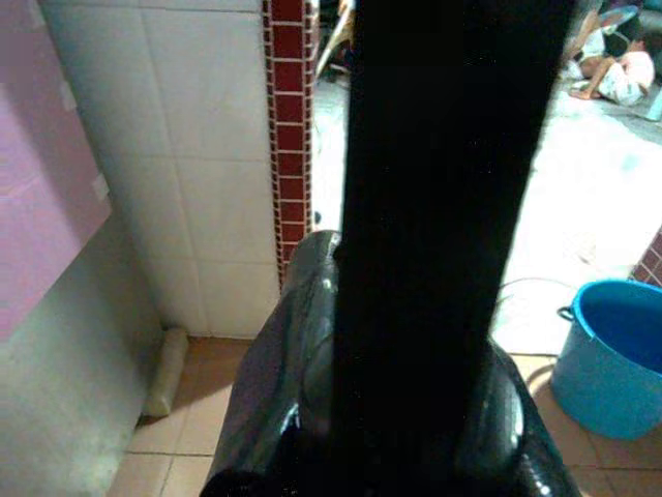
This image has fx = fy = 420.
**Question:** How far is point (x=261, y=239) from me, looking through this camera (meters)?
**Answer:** Close to 0.86 m.

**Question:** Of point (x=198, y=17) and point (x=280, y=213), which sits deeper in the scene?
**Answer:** It's point (x=280, y=213).

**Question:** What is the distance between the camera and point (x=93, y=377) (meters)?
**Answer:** Close to 0.67 m.

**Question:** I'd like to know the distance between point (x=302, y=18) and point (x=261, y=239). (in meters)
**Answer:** About 0.42 m.

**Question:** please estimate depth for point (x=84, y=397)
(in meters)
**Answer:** I'd say 0.64 m.

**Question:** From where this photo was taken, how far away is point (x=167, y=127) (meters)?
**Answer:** It's roughly 0.73 m from the lens.

